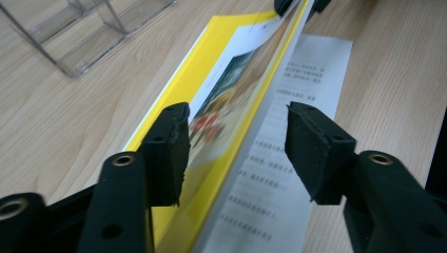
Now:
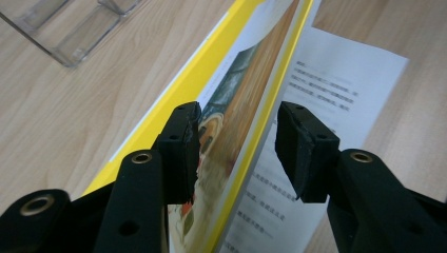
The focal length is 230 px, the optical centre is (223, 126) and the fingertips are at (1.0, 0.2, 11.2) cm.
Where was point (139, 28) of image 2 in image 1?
[141, 47]
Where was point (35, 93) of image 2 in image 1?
[33, 100]
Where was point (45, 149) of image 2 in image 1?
[38, 153]
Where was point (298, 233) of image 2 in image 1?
[297, 233]
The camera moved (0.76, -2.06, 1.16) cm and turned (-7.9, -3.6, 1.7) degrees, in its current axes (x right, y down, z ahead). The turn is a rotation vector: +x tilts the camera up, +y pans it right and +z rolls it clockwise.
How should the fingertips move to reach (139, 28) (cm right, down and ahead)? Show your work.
Same point in image 1: (141, 47)
Lens distortion: small
Without the rotation = (141, 47) rotated by (7.9, 3.6, -1.7) degrees = (150, 14)
Shift in y = 14 − 28 = -14 px
Pixels from centre = 14 − 126 = -112 px
Depth = (focal length × move down − pixels from centre × move ahead) / shift = (230 × (-2.06) − (-112) × 1.16) / (-14) = (-473.8 − (-129.92)) / (-14) = -343.88 / (-14) = 24.6 cm
Right of the camera ≈ -9.1 cm
Down from the camera ≈ -10.6 cm
From the fingertips = (right, down, depth) − fingertips = (-9.1, -10.6, 24.6) − (1.0, 0.2, 11.2) = (-10.1, -10.8, 13.4) cm
Is that point where the fingertips would close? no
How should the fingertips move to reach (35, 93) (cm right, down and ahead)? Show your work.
Same point in image 1: (33, 100)
Lens distortion: small
Without the rotation = (33, 100) rotated by (7.9, 3.6, -1.7) degrees = (51, 75)
Shift in y = 75 − 93 = -18 px
Pixels from centre = 75 − 126 = -51 px
Depth = (focal length × move down − pixels from centre × move ahead) / shift = (230 × (-2.06) − (-51) × 1.16) / (-18) = (-473.8 − (-59.16)) / (-18) = -414.64 / (-18) = 23.0 cm
Right of the camera ≈ -19.1 cm
Down from the camera ≈ -3.4 cm
From the fingertips = (right, down, depth) − fingertips = (-19.1, -3.4, 23.0) − (1.0, 0.2, 11.2) = (-20.1, -3.6, 11.8) cm
Is that point where the fingertips would close? no
